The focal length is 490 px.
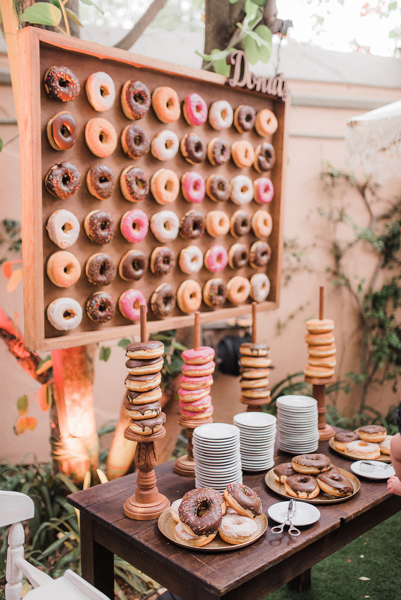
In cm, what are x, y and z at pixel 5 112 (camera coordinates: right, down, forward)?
(-118, -113, 292)

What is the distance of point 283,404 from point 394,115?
1.56 metres

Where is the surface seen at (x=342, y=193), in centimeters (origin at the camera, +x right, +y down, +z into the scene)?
(119, -90, 409)

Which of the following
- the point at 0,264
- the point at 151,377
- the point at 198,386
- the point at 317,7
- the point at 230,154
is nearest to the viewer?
the point at 151,377

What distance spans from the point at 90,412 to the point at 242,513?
4.07 feet

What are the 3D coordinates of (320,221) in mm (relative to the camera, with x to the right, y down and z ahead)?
(1007, -655, 4070)

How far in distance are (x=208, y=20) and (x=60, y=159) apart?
1.39m

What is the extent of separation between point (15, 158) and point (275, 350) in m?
2.41

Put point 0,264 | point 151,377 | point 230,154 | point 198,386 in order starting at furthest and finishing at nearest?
point 0,264
point 230,154
point 198,386
point 151,377

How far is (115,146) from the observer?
1.84 meters

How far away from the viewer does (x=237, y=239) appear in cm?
240

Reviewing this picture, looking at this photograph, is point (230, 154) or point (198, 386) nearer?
point (198, 386)

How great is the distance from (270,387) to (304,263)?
107 centimetres

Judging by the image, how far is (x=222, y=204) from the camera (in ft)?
7.53

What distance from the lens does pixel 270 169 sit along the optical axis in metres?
2.48

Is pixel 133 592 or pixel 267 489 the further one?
pixel 133 592

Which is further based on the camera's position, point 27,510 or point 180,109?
point 180,109

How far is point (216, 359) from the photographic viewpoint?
11.2ft

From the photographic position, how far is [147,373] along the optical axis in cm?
149

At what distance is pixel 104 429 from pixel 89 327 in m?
1.60

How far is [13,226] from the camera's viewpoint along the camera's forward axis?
3.00 m

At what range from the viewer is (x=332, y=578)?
2598 millimetres

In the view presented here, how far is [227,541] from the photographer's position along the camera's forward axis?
1314 mm
